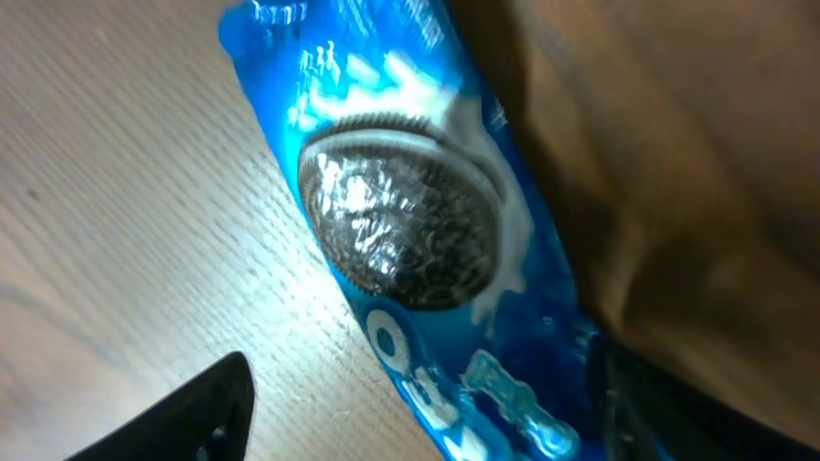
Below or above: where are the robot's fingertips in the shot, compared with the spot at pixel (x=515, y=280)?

Below

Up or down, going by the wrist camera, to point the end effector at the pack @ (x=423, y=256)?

Up

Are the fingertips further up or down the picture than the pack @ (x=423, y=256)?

Down

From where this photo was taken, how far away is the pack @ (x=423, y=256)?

9 centimeters

